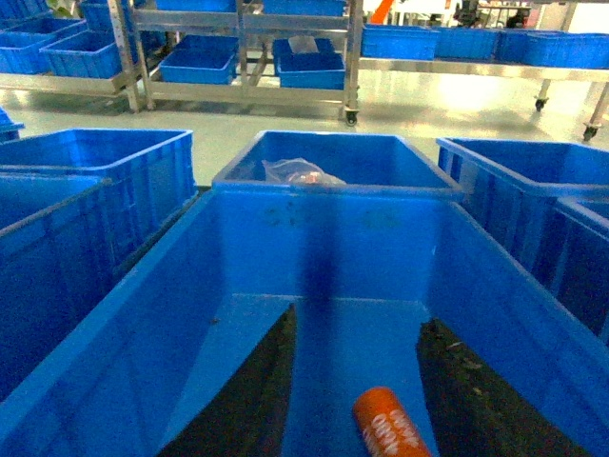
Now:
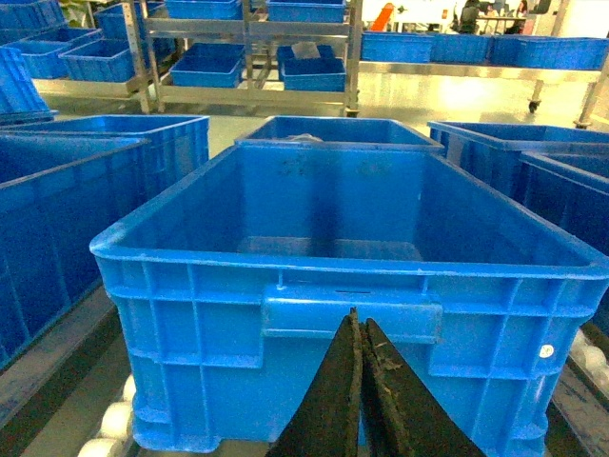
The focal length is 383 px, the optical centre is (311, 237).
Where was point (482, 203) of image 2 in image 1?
[530, 309]
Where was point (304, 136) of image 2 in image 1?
[298, 161]
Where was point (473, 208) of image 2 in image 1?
[514, 307]
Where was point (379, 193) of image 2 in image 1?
[385, 247]
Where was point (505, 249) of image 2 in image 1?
[571, 399]
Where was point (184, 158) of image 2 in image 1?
[161, 185]
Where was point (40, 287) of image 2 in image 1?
out of view
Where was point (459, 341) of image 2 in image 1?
out of view
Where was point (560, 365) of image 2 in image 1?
out of view
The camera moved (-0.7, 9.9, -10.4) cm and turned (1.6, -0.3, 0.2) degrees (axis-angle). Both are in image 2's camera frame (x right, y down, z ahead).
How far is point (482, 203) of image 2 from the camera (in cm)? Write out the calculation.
Same point in image 1: (530, 309)
Lens distortion: small
Without the rotation = (530, 309) rotated by (-1.6, 0.3, -0.2) degrees = (534, 320)
Disparity in y = 320 - 203 = 117 px
Pixels from centre = 320 - 237 = 83 px
Depth = (focal length * move down - pixels from centre * move ahead) / disparity = (383 * 9.9 - 83 * (-10.4)) / 117 = (3791.7 - (-863.2)) / 117 = 4654.9 / 117 = 39.8 cm
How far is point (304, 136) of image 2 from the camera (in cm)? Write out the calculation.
Same point in image 1: (298, 161)
Lens distortion: small
Without the rotation = (298, 161) rotated by (-1.6, 0.3, -0.2) degrees = (300, 172)
Disparity in y = 172 - 136 = 36 px
Pixels from centre = 172 - 237 = -65 px
Depth = (focal length * move down - pixels from centre * move ahead) / disparity = (383 * 9.9 - (-65) * (-10.4)) / 36 = (3791.7 - 676) / 36 = 3115.7 / 36 = 86.5 cm
